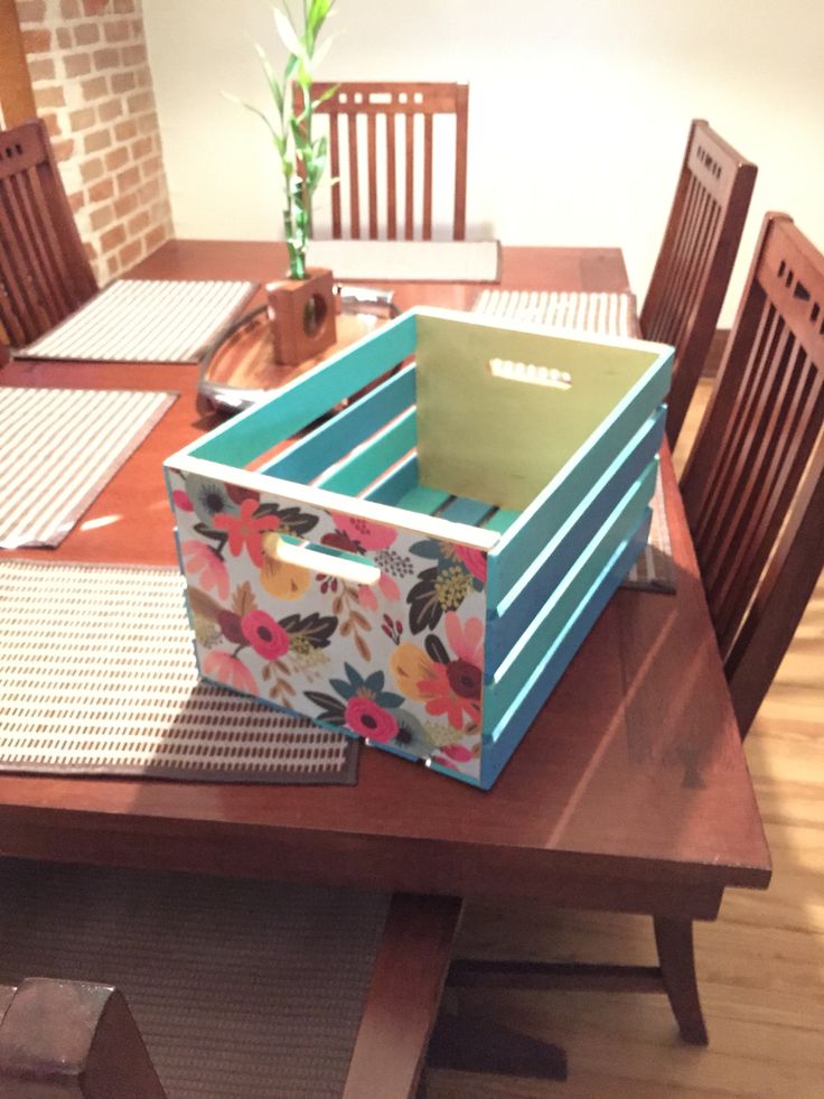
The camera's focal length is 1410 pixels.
how long is the wooden vase seen at (301,316)
Answer: 12 cm.
what is distance of the striped placemat seen at (596,324) to the camera
Answer: 182 cm.
i need the depth for the copper tray seen at (258,364)
Answer: 168 cm.
How wide is the wooden vase seen at (301,316), so I know how far to open the claw?
Answer: 8 cm.
Estimate, in the real 3D scene, the distance from the striped placemat seen at (596,324) to the copper tray seen at (258,364).
Answer: 45 cm.
